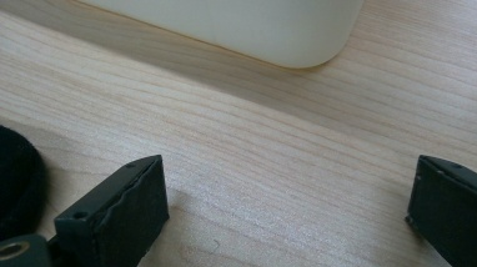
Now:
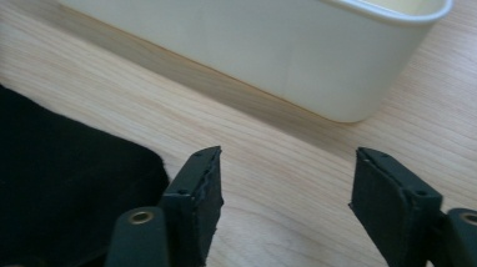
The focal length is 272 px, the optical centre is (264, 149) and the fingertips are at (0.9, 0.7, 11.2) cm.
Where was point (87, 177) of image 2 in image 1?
out of view
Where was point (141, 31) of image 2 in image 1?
out of view
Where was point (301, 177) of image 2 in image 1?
[239, 149]
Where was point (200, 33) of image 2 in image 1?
out of view
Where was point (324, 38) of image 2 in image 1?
out of view
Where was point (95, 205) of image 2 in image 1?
out of view
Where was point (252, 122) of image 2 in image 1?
[177, 82]
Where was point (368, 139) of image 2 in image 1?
[338, 87]
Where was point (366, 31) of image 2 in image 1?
out of view
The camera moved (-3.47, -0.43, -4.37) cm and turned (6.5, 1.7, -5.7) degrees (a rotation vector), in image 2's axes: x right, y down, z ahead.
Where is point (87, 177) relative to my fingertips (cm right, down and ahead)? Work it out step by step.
Match in image 1: out of view, so can't triangulate
Depth by eye ≈ 14.2 cm
Right of the camera = (x - centre x) × depth / focal length = (87 - 264) × 14.2 / 272 = -9.2 cm
Down from the camera = (y - centre y) × depth / focal length = (177 - 149) × 14.2 / 272 = 1.5 cm
Offset = (right, down, depth) - fingertips = (-9.2, 1.5, 14.2) - (0.9, 0.7, 11.2) = (-10.1, 0.8, 3.0) cm
Between the fingers? no
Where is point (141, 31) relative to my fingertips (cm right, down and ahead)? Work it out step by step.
Match in image 1: out of view, so can't triangulate
Depth by eye ≈ 20.0 cm
Right of the camera = (x - centre x) × depth / focal length = (141 - 264) × 20.0 / 272 = -9.0 cm
Down from the camera = (y - centre y) × depth / focal length = (31 - 149) × 20.0 / 272 = -8.7 cm
Offset = (right, down, depth) - fingertips = (-9.0, -8.7, 20.0) - (0.9, 0.7, 11.2) = (-9.9, -9.4, 8.8) cm
Between the fingers? no
